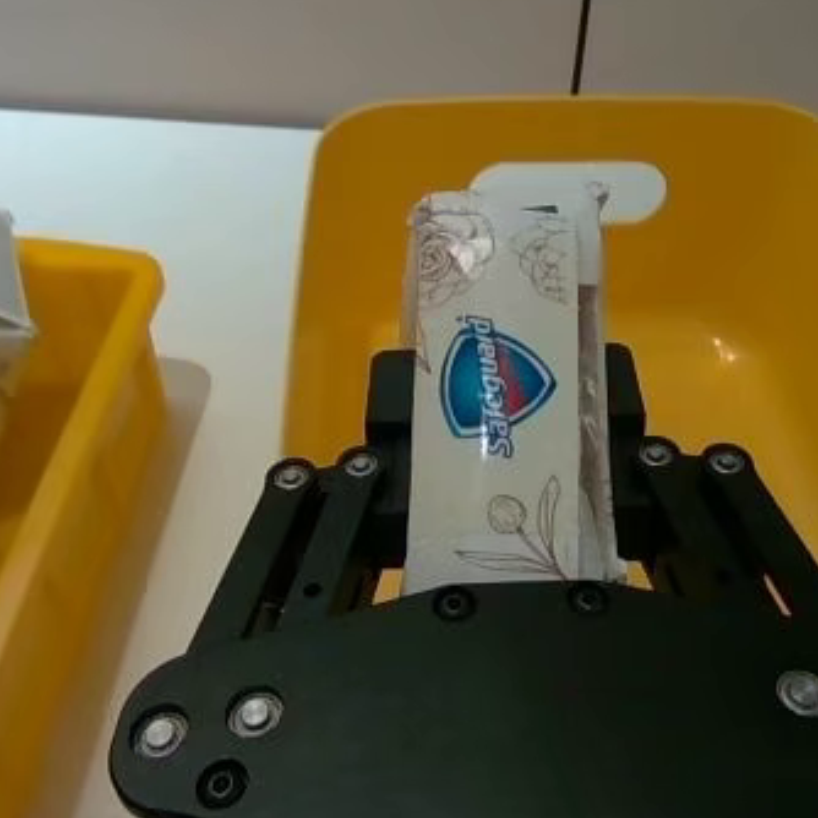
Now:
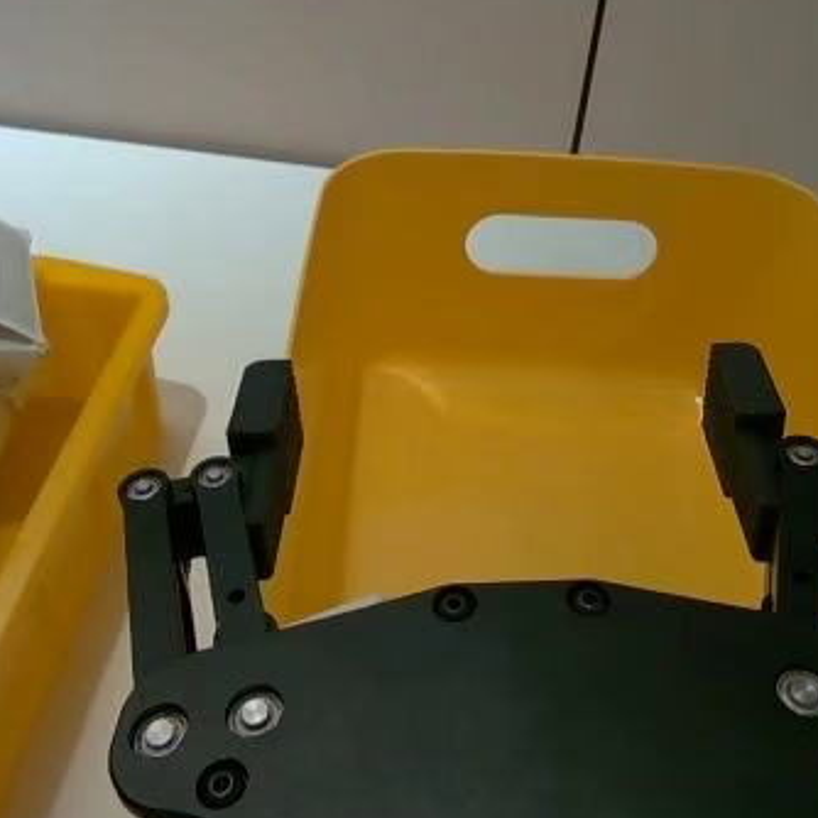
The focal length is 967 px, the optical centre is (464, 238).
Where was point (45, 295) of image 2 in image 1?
[31, 277]
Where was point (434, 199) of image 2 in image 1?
[432, 151]
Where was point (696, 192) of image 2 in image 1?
[707, 126]
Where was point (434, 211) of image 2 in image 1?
[433, 164]
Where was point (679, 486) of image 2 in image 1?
[705, 433]
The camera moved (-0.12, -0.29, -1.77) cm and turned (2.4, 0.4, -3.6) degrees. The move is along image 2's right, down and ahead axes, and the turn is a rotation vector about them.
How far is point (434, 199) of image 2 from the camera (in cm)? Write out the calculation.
Match in image 1: (432, 151)
Lens distortion: small
With the camera's turn undone = (432, 151) rotated by (-2.4, -0.4, 3.6) degrees = (430, 190)
Disparity in y = 190 - 199 = -9 px, too small to triangulate
Depth by eye ≈ 39.2 cm
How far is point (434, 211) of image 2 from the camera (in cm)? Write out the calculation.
Match in image 1: (433, 164)
Lens distortion: small
With the camera's turn undone = (433, 164) rotated by (-2.4, -0.4, 3.6) degrees = (430, 203)
Disparity in y = 203 - 211 = -8 px, too small to triangulate
Depth by eye ≈ 39.5 cm
